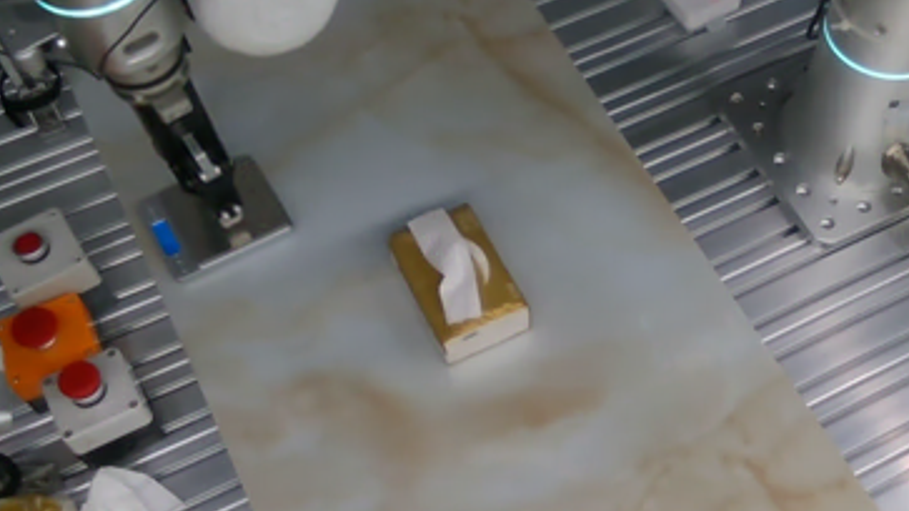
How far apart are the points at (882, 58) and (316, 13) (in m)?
0.530
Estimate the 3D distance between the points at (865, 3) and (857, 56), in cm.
6.1
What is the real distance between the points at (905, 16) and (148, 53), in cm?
63.4
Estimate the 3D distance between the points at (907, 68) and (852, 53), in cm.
5.3
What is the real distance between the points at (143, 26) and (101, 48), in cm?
3.7
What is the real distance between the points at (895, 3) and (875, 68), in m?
0.082
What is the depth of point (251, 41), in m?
0.788
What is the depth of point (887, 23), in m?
1.024
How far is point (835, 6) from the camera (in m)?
1.061
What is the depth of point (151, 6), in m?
0.879
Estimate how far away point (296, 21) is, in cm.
78.8
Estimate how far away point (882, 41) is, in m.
1.043
